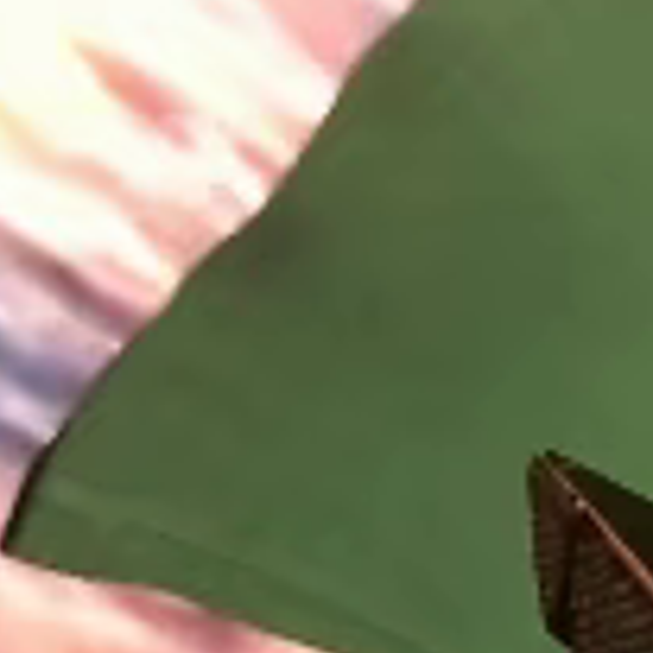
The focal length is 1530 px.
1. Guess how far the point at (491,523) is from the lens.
approx. 33.0 cm
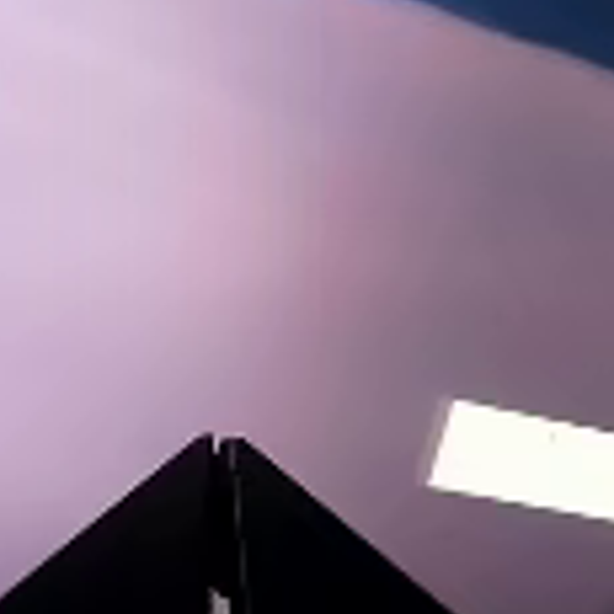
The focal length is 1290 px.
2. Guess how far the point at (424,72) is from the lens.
approx. 44.5 cm
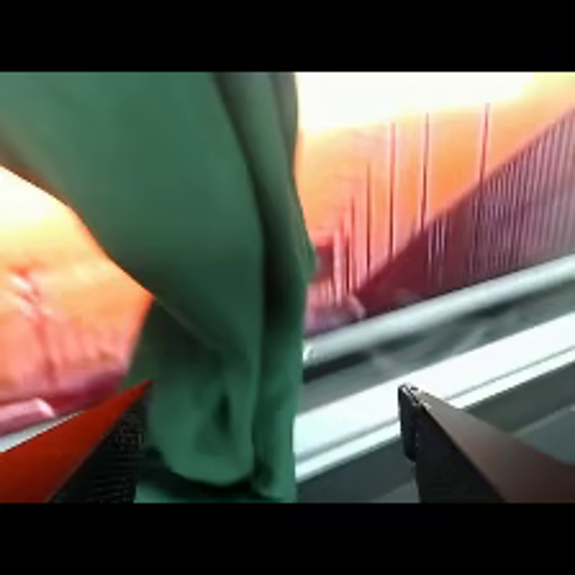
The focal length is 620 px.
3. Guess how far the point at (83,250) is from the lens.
approx. 25.2 cm
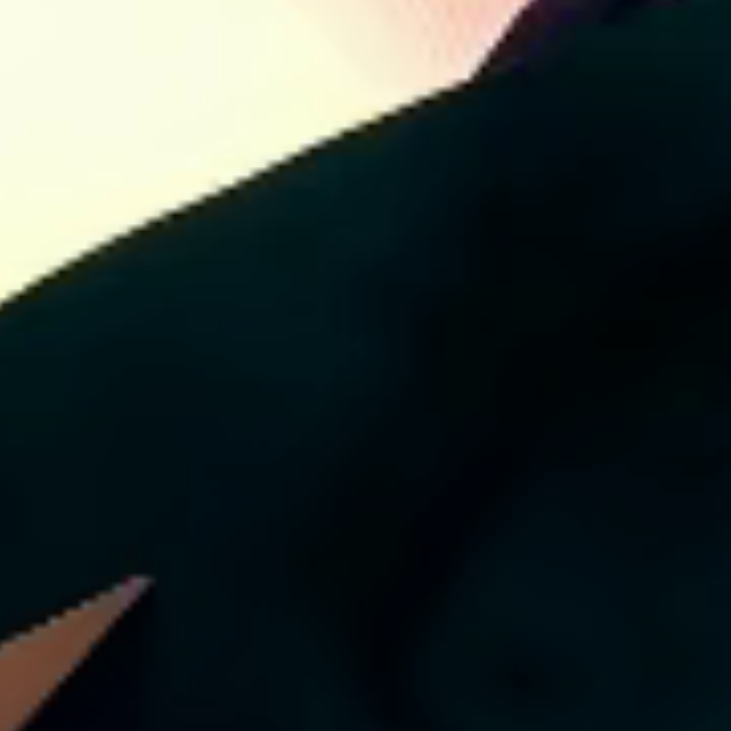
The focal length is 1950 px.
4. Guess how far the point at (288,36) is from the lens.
approx. 29.2 cm
